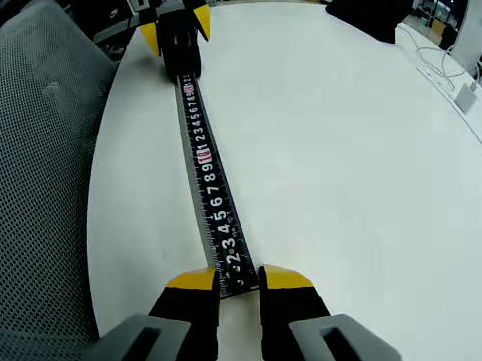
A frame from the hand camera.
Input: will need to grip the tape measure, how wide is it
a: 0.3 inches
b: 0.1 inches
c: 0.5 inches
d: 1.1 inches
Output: d: 1.1 inches
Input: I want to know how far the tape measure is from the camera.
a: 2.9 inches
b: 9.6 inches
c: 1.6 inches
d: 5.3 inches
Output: d: 5.3 inches
